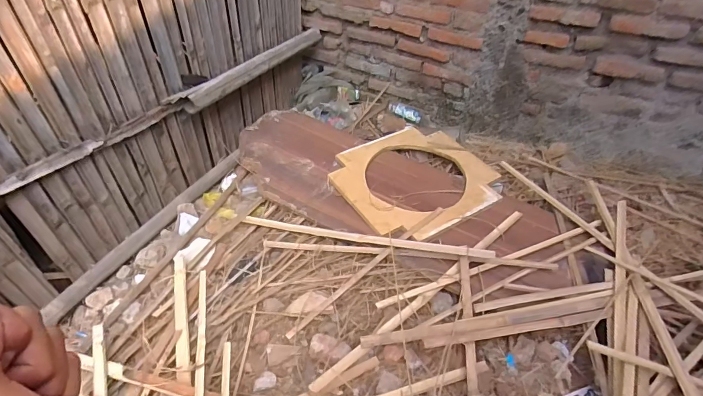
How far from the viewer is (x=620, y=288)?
1.01 meters

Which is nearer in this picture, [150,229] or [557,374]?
[557,374]

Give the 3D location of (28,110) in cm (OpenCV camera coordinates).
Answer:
(-65.8, -17.9, 83.9)

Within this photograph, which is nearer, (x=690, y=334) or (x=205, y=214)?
(x=690, y=334)

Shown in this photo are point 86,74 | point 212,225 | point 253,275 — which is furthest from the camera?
point 212,225

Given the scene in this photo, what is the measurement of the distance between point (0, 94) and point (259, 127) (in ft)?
2.60

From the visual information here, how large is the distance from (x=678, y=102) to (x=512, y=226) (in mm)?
733

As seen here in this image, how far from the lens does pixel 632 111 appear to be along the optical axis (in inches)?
55.42

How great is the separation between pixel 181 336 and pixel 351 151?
0.77 metres

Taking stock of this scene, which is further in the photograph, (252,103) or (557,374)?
(252,103)

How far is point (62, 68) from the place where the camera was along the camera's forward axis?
0.87 metres

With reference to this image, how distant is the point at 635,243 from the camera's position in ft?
3.98

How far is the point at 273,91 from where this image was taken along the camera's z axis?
5.241ft

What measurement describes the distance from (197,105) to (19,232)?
517 mm

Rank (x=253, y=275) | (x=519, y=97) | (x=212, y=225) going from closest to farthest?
(x=253, y=275), (x=212, y=225), (x=519, y=97)

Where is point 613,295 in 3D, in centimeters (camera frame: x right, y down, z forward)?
(64.0, 23.9, 100.7)

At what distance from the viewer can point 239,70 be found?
4.278ft

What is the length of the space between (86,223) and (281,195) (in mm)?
524

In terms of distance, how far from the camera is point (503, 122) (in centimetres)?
157.0

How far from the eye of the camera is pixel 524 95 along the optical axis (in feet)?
4.89

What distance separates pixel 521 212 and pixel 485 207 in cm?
10.4

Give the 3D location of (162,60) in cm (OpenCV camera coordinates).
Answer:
(-49.8, -36.1, 108.4)

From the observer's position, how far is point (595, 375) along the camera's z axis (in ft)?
3.08
